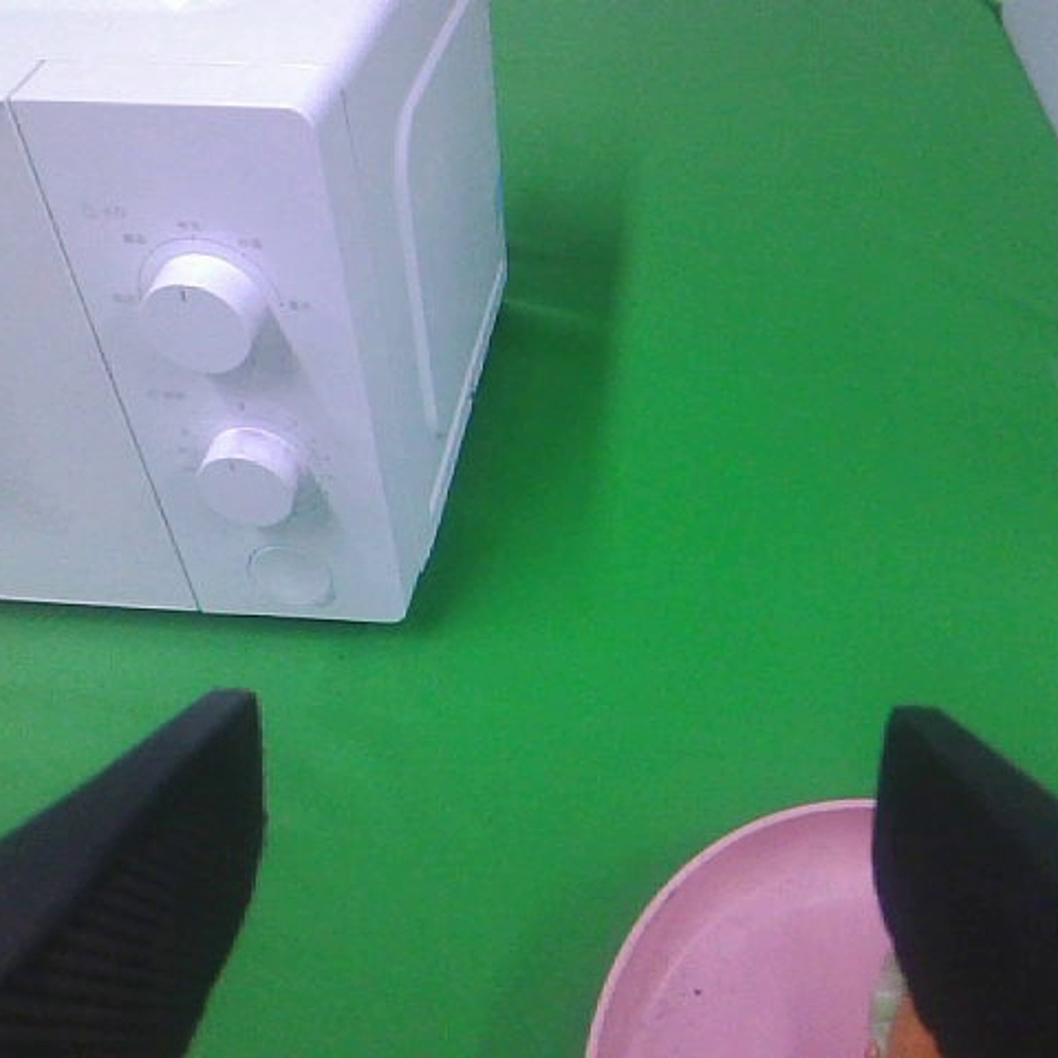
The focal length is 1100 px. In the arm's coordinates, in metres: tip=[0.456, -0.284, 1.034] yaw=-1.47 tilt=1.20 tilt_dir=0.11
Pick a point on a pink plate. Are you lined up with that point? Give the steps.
Pink plate: at (732, 937)
Going straight down, the gripper lands: below the image
Error right in the image ~ 0.053 m
Error up in the image ~ 0.108 m
Image right, in the arm's axes = (cos(yaw), sin(yaw)) = (cos(-1.47), sin(-1.47)) = (0.101, -0.995)
Image up, in the arm's axes = (-sin(yaw), cos(yaw)) = (0.995, 0.101)
Move = error right * image right + error up * image up = 0.053 * (0.101, -0.995) + 0.108 * (0.995, 0.101) = (0.113, -0.042) m
New position = tip + move = (0.456, -0.284) + (0.113, -0.042) = (0.569, -0.326) m
Distance to move = sqrt(0.113**2 + (-0.042)**2) = 0.121 m
Lined up (within 0.02 m)? 0.121 >= 0.02, so no
